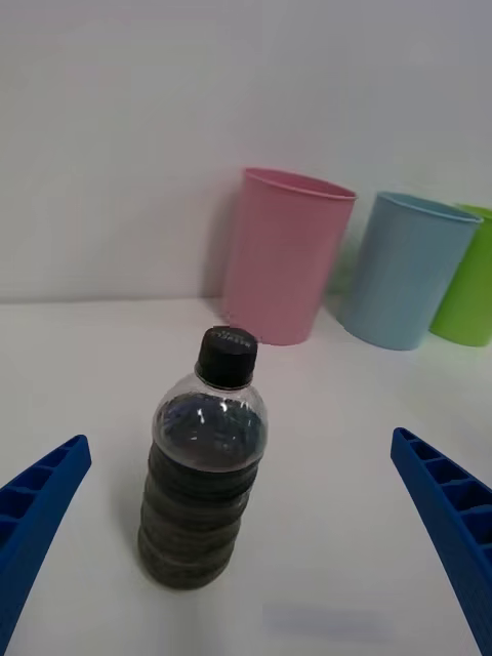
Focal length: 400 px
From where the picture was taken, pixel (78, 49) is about 45 cm away.
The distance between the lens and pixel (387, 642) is 27 cm.
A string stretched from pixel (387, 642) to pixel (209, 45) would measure 62 cm.
